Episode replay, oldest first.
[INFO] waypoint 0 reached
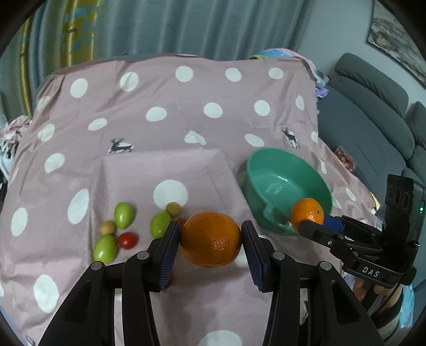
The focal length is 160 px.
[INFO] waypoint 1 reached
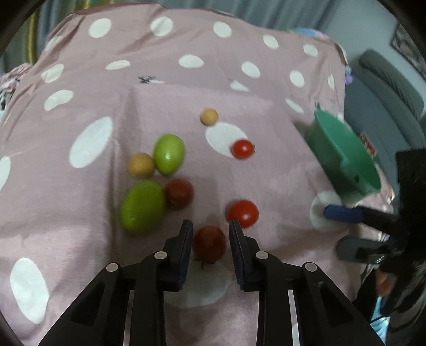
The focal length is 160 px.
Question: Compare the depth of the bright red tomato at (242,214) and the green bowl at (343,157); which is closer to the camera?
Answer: The bright red tomato.

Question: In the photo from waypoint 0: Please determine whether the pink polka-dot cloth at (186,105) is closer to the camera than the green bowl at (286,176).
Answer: No.

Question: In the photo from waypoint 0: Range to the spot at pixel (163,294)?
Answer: 6.5 inches.

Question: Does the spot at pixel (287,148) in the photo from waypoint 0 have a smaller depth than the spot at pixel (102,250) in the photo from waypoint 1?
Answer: No.

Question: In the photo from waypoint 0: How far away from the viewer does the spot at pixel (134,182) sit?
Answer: 12.1 inches.

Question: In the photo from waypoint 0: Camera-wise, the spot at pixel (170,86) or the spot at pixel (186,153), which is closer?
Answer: The spot at pixel (186,153).

